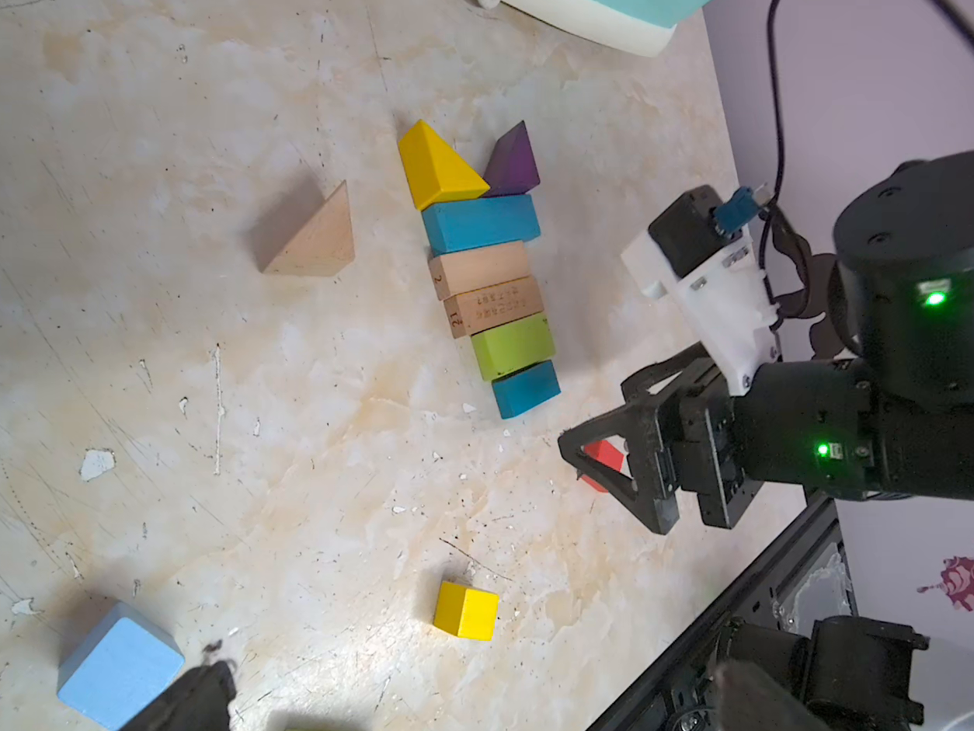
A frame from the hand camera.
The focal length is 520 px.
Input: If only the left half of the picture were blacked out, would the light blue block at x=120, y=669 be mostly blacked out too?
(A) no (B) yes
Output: B
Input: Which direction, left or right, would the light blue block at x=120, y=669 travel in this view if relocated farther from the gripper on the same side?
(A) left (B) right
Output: A
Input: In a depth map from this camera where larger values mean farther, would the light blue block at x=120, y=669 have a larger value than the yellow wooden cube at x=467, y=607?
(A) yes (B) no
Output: B
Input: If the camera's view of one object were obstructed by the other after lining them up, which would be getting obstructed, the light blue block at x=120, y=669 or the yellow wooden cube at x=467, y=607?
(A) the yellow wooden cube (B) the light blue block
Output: A
